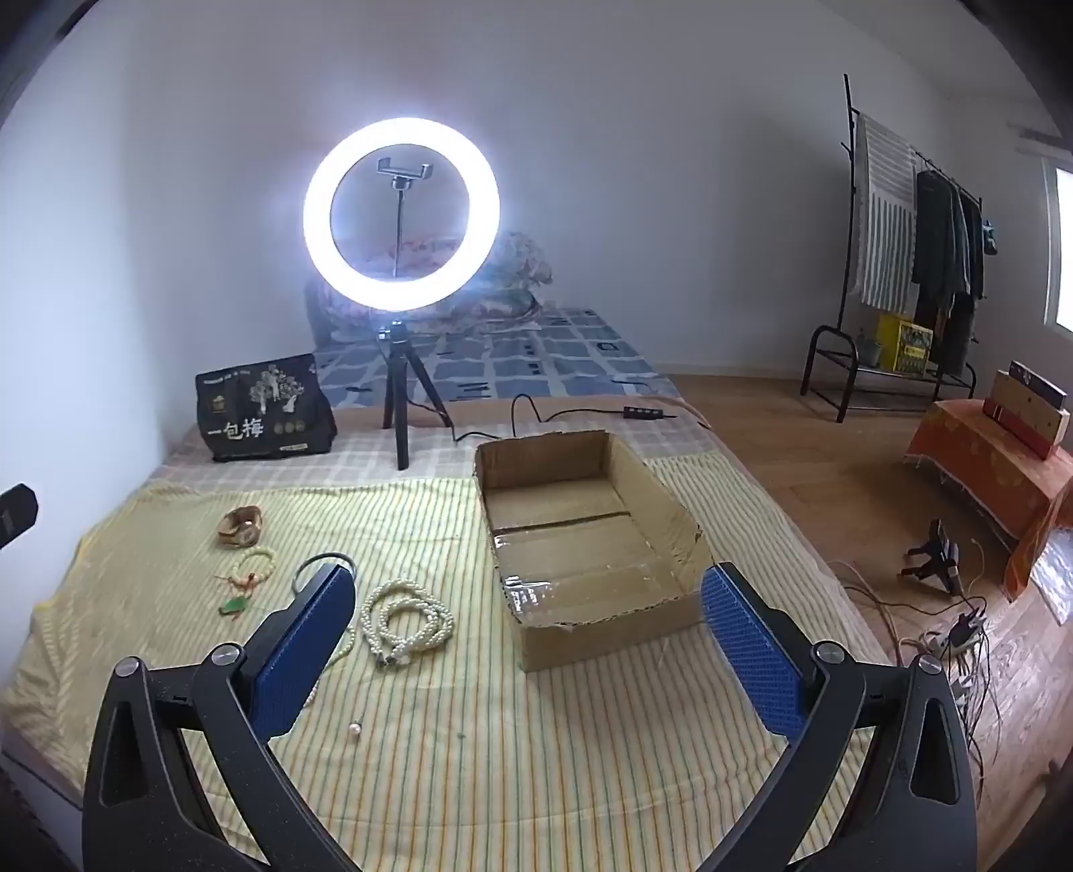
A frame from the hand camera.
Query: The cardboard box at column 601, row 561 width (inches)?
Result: It's about 7.5 inches across.
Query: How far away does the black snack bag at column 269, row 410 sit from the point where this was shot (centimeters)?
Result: It's 54.8 centimeters away.
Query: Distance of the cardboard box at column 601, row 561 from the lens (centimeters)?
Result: Somewhere near 38.5 centimeters.
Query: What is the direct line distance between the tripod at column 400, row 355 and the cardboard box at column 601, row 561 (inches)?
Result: Roughly 15.1 inches in a straight line.
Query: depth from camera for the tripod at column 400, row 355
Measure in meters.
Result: Looks like 0.553 meters.
